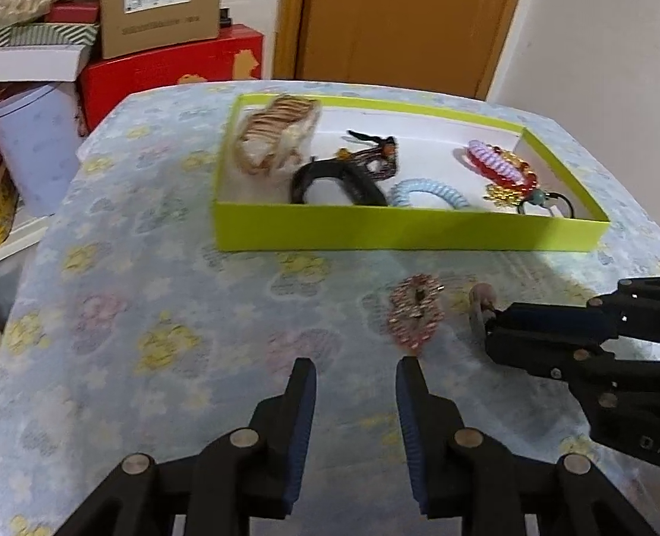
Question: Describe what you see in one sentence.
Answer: On a table with a pale blue floral cover, a lime-green-edged tray holds hair ties and bracelets, a pink beaded loop lies in front of it, and black gripper jaws reach in from the bottom and right.

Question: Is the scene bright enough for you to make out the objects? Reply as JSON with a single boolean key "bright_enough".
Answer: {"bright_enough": true}

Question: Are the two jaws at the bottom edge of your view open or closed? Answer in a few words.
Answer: Open, with a gap between them

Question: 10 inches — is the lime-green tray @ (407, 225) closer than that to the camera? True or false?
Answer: True

